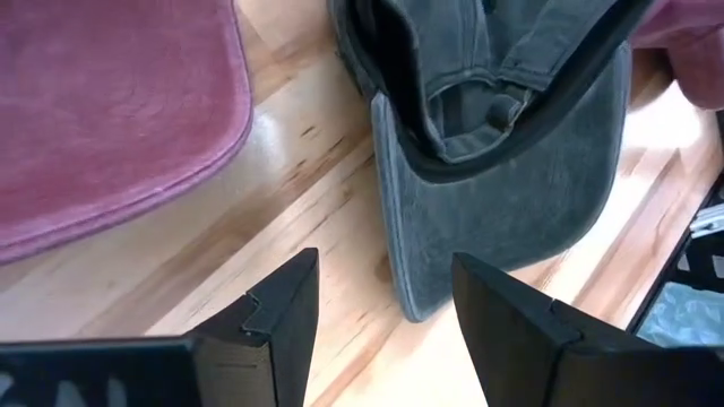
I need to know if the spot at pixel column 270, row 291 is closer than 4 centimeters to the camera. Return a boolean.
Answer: false
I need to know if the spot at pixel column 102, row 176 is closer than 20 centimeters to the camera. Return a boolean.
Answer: true
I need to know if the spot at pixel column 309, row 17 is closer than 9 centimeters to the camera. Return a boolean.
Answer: false
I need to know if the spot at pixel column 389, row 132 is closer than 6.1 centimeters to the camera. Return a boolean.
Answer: false
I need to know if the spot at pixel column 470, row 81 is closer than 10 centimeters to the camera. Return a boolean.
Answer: false
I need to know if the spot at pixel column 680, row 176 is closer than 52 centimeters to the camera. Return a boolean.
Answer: true
